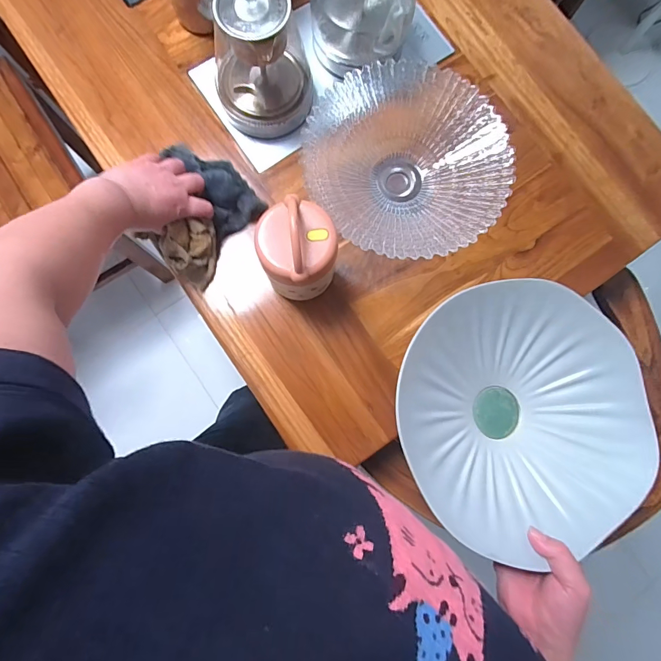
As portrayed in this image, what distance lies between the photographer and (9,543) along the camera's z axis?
0.381ft

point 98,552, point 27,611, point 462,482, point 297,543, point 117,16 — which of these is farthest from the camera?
point 117,16

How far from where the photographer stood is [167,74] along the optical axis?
62.5cm

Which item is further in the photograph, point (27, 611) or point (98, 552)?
point (98, 552)

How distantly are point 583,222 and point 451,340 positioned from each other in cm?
34.7

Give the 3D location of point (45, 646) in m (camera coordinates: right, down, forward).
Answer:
(-0.076, 0.084, 0.106)

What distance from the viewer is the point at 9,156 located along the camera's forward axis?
95.0cm

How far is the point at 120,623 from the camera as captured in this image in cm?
12.1

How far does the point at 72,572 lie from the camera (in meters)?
0.12

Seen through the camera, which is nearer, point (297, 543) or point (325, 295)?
point (297, 543)

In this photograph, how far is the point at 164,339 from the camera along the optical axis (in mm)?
1324

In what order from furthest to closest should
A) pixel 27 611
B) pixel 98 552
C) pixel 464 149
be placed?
1. pixel 464 149
2. pixel 98 552
3. pixel 27 611

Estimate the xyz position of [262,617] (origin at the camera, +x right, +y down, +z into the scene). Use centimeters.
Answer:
(-2.5, 10.6, 14.7)

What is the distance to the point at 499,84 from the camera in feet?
2.10

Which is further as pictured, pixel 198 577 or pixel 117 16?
pixel 117 16

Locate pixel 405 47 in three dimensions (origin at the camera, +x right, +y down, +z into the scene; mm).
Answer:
(123, -460, 648)

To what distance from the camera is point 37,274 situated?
0.848ft

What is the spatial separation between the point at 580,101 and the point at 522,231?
259 mm

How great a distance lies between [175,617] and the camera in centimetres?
13.0

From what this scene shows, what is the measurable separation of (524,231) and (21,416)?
0.62 metres

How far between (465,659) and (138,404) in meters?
1.30

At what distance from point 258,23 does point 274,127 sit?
0.430 ft

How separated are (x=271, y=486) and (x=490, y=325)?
332mm
